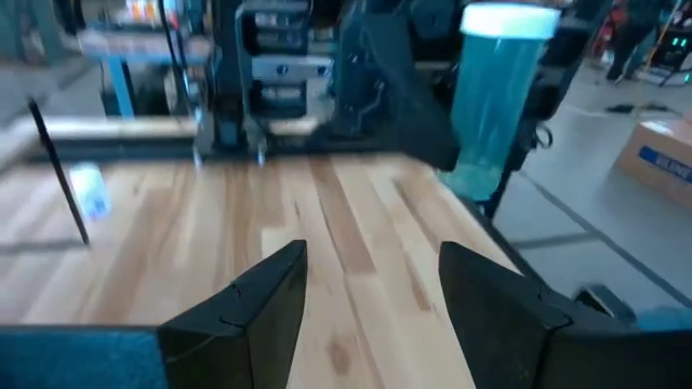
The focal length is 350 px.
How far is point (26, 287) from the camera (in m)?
0.35
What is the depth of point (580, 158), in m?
2.92
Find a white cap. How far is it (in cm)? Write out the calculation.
Pixel: (493, 19)
Edges: (463, 18), (558, 23)
Span in pixels = √((558 − 463)² + (23 − 18)²) = 95 px
True span ≈ 2.8 cm
Distance = focal length × true span / span in pixels = 350 × 2.8 / 95 = 10.3 cm
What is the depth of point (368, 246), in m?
0.46
